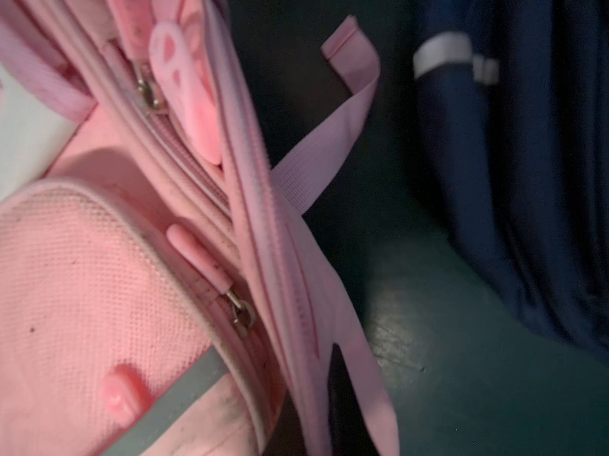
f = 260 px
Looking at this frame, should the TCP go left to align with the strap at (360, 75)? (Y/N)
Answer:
N.
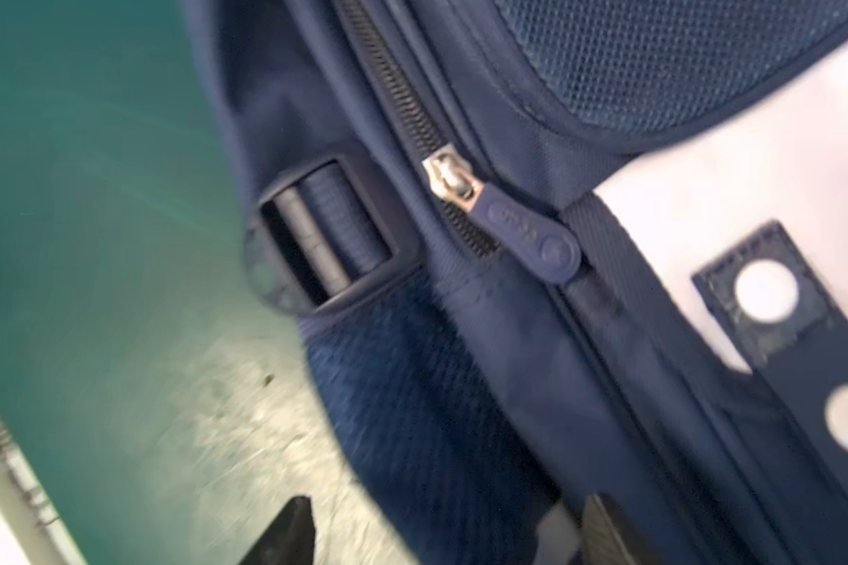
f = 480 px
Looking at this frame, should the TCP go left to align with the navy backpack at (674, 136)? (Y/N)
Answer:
N.
